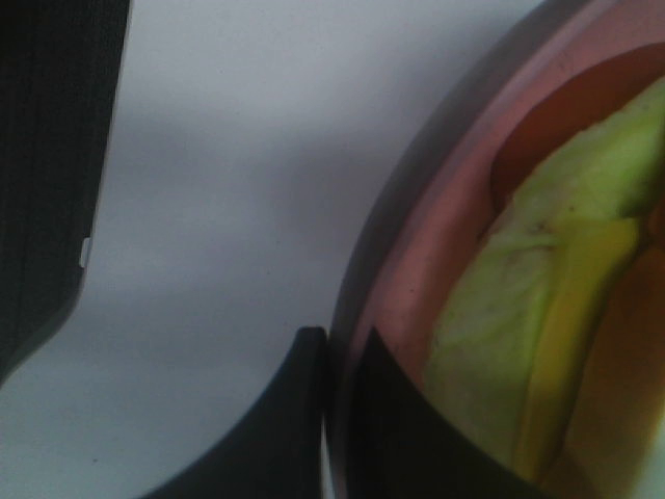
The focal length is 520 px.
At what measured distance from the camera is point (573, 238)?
0.12 meters

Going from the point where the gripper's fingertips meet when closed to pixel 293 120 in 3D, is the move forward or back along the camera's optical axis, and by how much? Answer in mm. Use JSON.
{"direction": "forward", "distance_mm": 83}

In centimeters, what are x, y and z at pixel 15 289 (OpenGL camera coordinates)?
(-12.0, -2.3, -19.8)

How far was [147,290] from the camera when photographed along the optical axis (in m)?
0.21

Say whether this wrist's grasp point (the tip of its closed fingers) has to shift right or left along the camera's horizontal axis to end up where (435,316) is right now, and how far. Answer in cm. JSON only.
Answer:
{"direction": "right", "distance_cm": 2.5}

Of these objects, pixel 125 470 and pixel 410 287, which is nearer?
pixel 410 287

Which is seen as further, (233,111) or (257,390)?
(257,390)

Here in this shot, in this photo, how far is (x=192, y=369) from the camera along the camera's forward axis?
9.27 inches

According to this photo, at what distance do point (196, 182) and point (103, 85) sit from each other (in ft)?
0.15

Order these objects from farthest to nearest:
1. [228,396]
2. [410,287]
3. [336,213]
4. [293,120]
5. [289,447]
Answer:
[228,396], [336,213], [293,120], [410,287], [289,447]

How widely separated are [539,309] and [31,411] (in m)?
0.21

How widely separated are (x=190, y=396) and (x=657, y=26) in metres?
0.22

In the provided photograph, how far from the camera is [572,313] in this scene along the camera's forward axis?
12.1 cm

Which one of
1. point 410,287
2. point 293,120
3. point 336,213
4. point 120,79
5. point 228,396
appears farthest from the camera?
point 228,396

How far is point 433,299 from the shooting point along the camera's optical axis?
0.12 metres

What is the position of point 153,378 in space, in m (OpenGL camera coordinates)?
(-0.079, -0.066, -0.231)

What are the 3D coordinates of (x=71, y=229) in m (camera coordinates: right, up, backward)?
(-0.098, 0.000, -0.196)

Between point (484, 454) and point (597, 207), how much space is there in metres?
0.07

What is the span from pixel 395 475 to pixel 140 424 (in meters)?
0.21

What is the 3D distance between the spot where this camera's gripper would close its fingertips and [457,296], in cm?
3.3

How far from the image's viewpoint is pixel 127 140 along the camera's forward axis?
0.618ft

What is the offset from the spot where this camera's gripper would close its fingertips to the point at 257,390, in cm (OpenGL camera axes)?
(-3.7, -4.7, -13.1)

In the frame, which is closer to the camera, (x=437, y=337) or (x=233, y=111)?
(x=437, y=337)

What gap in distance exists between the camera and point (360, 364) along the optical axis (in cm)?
9.7

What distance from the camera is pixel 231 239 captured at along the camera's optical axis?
0.22 metres

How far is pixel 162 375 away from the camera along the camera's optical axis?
23.2 centimetres

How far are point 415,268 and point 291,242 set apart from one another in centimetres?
11.2
